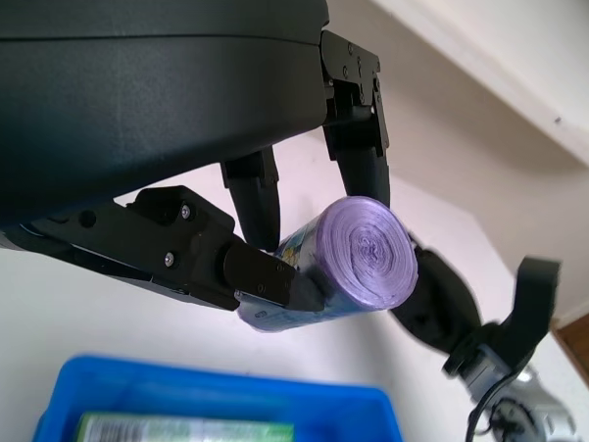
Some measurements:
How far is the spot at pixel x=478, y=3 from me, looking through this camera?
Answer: The spot at pixel x=478, y=3 sits about 0.668 meters away.
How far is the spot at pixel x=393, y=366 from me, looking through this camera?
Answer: The spot at pixel x=393, y=366 sits about 0.522 meters away.
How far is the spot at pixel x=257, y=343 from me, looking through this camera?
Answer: The spot at pixel x=257, y=343 sits about 0.415 meters away.
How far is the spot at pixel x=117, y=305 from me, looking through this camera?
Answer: The spot at pixel x=117, y=305 sits about 0.350 meters away.
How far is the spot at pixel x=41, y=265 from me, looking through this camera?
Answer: The spot at pixel x=41, y=265 sits about 0.330 meters away.
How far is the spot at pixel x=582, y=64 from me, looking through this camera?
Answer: The spot at pixel x=582, y=64 sits about 0.825 meters away.
